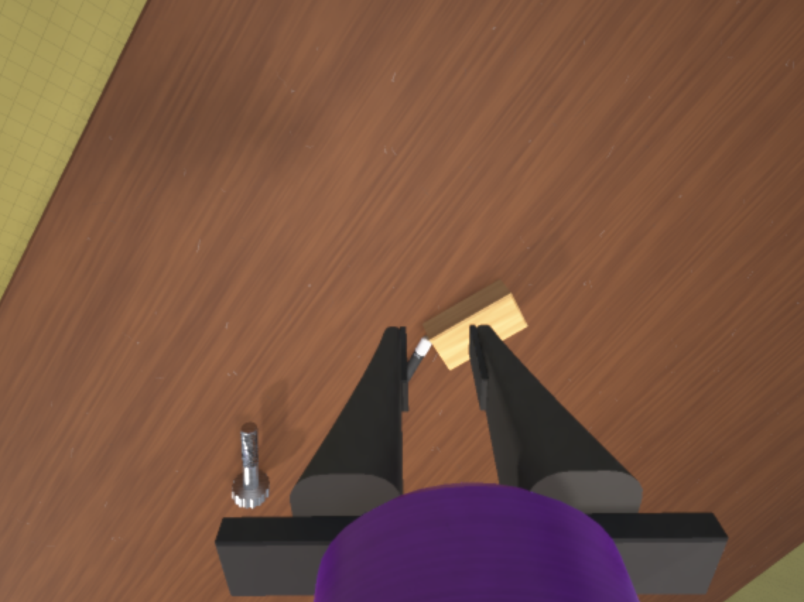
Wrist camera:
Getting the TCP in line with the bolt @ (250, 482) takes 121 millimeters left and 227 millimeters down.
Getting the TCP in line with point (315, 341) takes 69 millimeters left and 117 millimeters down.
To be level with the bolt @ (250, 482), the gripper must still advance 127 millimeters.
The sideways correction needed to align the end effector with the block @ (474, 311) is 41 millimeters right.
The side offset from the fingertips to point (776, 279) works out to 306 millimeters right.
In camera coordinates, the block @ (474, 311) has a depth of 348 millimeters.
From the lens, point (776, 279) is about 421 millimeters away.
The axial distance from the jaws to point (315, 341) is 156 millimeters.
